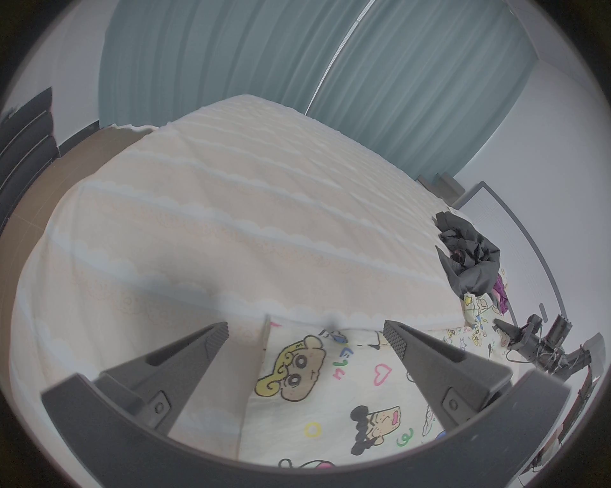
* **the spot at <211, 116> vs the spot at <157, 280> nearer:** The spot at <157, 280>.
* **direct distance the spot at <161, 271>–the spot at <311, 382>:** 0.13 m.
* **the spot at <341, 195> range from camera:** 0.28 m.
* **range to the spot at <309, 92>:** 0.81 m.
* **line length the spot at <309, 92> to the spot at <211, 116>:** 0.86 m.
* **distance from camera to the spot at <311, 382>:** 0.09 m.
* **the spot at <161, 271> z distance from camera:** 0.10 m.
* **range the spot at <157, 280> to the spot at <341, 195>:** 0.28 m.
